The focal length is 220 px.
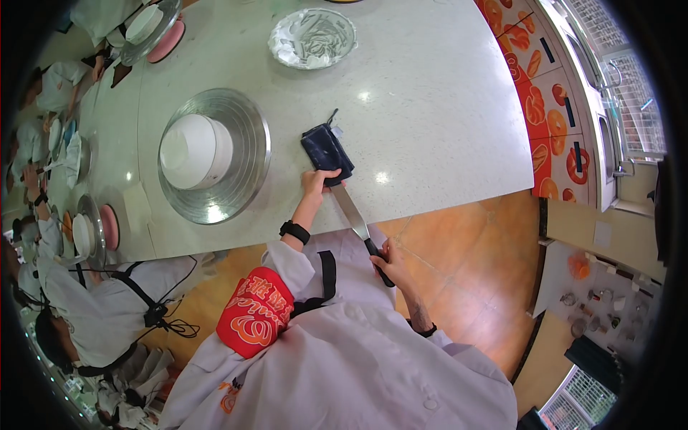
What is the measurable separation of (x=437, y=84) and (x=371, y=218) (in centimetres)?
44.7

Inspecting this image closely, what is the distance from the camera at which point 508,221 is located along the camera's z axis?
143.6 centimetres

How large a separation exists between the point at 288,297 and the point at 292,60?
529 mm

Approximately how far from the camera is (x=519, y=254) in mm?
1495

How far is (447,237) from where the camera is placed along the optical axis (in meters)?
1.43

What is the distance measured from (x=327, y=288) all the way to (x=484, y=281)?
1730 millimetres

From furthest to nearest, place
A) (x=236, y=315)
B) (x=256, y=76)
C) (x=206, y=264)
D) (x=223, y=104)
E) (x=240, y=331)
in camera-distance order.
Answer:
(x=206, y=264) → (x=256, y=76) → (x=223, y=104) → (x=236, y=315) → (x=240, y=331)

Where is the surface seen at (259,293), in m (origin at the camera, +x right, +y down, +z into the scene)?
(-0.116, 0.122, 0.298)

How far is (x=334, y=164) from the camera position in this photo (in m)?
0.52

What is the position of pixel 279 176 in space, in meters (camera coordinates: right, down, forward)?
(-0.149, -0.087, 0.541)

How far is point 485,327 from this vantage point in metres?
1.55

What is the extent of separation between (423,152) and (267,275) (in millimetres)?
480

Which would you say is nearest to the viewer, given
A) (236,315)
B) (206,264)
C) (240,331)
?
(240,331)

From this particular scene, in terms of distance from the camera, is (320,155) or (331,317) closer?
(331,317)

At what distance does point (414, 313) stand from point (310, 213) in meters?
0.30

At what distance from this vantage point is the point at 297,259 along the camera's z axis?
348mm

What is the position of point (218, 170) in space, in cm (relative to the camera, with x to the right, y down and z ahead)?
(-22.4, -7.6, 36.7)

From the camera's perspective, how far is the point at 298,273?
0.35 m

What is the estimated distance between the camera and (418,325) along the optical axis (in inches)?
15.26

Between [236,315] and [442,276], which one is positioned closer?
[236,315]

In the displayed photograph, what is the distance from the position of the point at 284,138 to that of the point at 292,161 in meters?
0.07

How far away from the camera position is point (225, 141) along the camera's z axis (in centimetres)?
36.5

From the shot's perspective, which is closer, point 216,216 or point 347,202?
point 216,216
